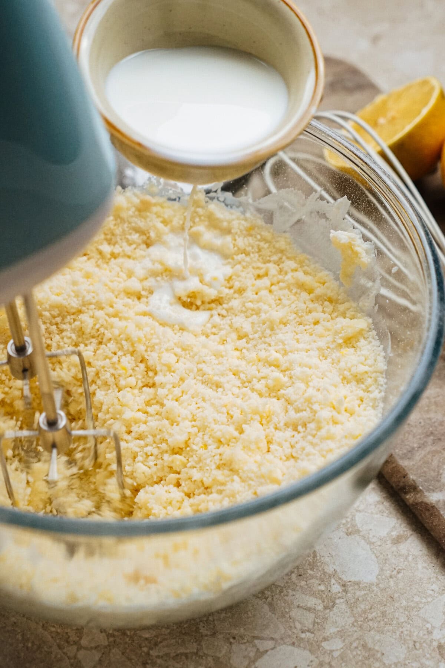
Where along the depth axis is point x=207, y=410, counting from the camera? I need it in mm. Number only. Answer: 551
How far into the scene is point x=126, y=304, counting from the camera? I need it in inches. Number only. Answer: 23.8
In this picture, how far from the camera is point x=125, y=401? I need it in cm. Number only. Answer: 56.0
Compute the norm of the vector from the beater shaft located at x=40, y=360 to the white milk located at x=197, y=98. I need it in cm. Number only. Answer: 14.9
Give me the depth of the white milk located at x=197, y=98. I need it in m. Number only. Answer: 0.499
